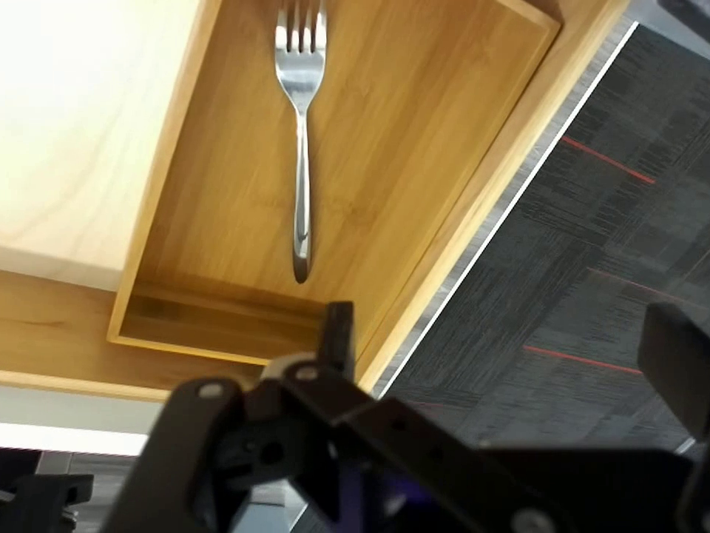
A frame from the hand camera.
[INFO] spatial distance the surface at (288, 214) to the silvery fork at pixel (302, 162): 4 cm
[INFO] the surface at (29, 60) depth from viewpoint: 29 cm
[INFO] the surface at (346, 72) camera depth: 31 cm
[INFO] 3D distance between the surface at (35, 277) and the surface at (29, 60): 14 cm
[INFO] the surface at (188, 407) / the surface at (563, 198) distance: 139 cm
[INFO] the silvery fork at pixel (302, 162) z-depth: 34 cm
